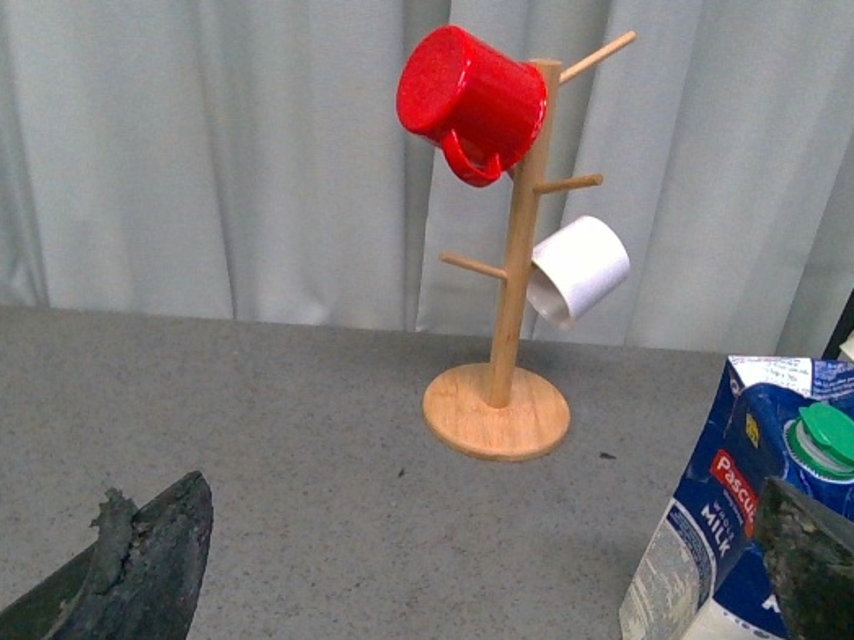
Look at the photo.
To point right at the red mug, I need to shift 2.5 cm right and 2.0 cm up.
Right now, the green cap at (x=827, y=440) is 22.0 cm from the gripper tips.
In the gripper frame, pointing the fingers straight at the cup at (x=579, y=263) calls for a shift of 11.6 cm right and 10.4 cm down.
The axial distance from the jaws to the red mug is 33.2 cm.
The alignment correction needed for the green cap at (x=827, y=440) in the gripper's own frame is 15.5 cm right and 8.1 cm down.
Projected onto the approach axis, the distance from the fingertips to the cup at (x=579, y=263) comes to 40.0 cm.
